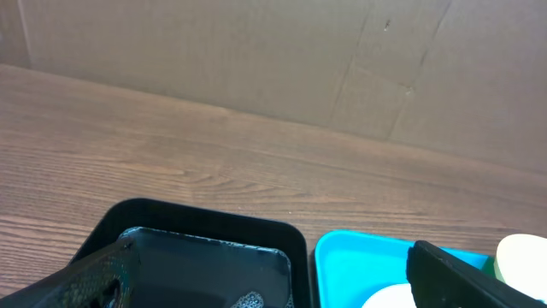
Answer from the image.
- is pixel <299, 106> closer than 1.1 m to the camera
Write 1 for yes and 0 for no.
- 1
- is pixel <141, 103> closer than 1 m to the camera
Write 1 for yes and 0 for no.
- 1
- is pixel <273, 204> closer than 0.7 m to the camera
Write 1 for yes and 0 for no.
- 1
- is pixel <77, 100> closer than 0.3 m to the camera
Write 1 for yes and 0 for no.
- 0
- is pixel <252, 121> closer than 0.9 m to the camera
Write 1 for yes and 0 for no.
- 1
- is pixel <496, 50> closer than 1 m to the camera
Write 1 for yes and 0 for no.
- 1
